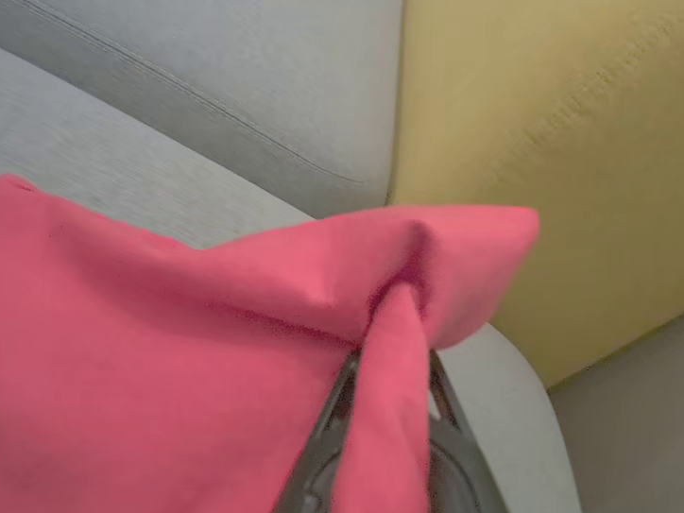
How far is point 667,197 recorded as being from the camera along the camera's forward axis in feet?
1.254

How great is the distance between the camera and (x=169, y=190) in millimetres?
309

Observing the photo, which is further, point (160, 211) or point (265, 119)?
point (265, 119)

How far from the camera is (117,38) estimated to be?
1.455ft

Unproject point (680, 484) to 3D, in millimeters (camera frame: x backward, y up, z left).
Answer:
(-424, -234, -353)

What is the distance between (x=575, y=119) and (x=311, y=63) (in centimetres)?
33.0

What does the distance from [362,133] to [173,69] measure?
0.698 ft

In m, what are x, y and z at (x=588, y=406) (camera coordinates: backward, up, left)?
(-0.552, -0.190, -0.316)

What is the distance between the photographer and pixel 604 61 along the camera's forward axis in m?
0.369

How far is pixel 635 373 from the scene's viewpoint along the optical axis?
0.518 m

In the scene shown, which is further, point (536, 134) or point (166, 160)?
point (536, 134)

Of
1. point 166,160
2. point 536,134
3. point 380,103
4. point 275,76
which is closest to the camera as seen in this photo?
point 166,160

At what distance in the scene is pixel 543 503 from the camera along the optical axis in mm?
300

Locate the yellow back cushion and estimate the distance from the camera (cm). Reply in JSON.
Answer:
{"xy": [610, 117], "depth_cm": 36.6}

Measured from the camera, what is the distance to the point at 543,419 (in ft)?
1.278

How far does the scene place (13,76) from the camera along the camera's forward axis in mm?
306

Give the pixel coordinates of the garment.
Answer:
[63, 352]

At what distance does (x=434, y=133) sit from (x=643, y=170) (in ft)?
0.800

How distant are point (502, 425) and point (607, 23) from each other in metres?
0.333
